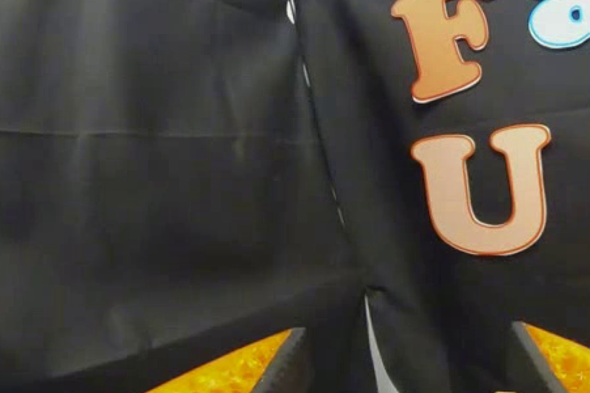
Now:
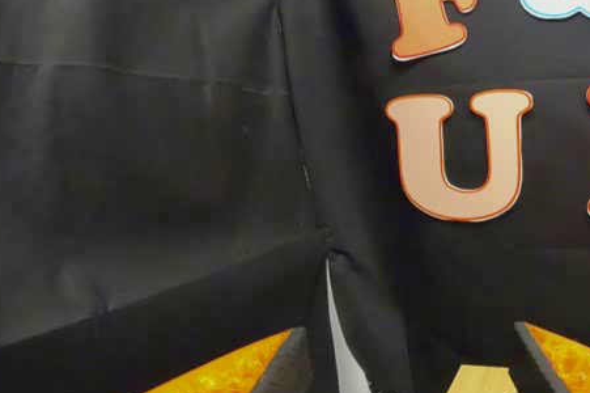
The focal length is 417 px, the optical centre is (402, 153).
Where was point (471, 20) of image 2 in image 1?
[484, 56]
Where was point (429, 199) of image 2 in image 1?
[459, 236]
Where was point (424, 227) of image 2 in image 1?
[457, 263]
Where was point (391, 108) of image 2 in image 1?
[416, 150]
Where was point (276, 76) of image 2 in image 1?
[306, 123]
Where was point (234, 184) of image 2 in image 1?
[269, 229]
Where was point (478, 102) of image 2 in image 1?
[497, 139]
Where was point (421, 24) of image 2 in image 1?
[437, 64]
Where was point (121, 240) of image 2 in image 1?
[161, 286]
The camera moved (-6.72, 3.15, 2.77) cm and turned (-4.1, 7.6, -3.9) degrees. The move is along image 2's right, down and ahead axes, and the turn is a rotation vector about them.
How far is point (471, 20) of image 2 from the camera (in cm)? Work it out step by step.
Match in image 1: (484, 56)
Lens distortion: too large to triangulate
Depth by eye ~ 88.3 cm
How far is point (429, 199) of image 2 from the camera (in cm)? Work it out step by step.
Match in image 1: (459, 236)
Lens distortion: too large to triangulate
Depth by eye ~ 94.3 cm
